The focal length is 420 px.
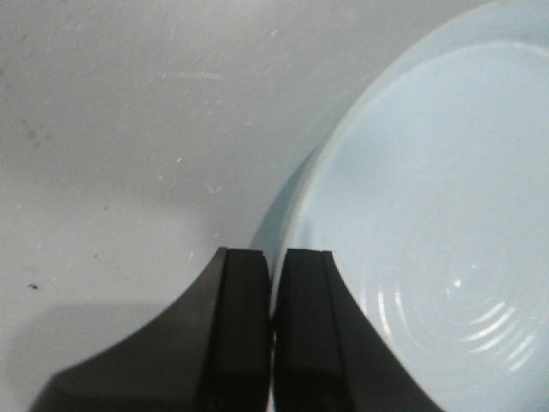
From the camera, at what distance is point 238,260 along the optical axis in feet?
0.36

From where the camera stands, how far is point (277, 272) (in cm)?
13.5

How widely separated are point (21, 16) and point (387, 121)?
119 millimetres

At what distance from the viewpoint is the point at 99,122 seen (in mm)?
141

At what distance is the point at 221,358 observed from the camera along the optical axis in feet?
0.25

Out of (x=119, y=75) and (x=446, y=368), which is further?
(x=446, y=368)

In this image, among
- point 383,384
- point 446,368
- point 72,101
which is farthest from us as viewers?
point 446,368

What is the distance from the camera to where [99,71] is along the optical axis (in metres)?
0.14

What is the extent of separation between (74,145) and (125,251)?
0.04 m

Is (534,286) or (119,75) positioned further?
(534,286)

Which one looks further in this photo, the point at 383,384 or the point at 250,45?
the point at 250,45

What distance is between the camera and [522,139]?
0.15 m

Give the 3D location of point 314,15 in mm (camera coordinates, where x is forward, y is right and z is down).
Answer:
(146, 14, -59)

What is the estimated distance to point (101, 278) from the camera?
0.15 metres

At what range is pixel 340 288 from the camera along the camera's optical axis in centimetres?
9.6

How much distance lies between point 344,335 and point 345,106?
3.73 inches

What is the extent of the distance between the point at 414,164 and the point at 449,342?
7.2 centimetres

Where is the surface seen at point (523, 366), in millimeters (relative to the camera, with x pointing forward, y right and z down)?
(172, 101, 73)

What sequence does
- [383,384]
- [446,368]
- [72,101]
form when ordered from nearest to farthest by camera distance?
1. [383,384]
2. [72,101]
3. [446,368]

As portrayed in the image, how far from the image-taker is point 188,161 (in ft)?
0.49

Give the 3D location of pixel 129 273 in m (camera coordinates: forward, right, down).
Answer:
(0.153, -0.052, 0.031)

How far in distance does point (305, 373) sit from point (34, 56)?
125mm

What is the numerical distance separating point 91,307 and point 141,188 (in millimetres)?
47
